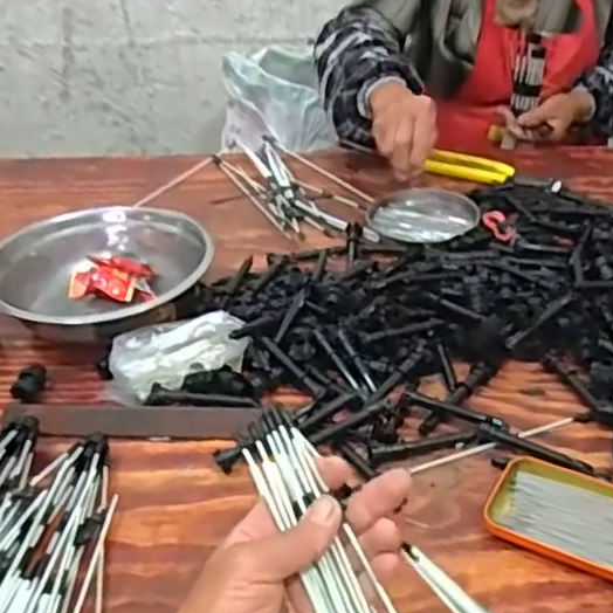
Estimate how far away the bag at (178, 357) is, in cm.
69.9
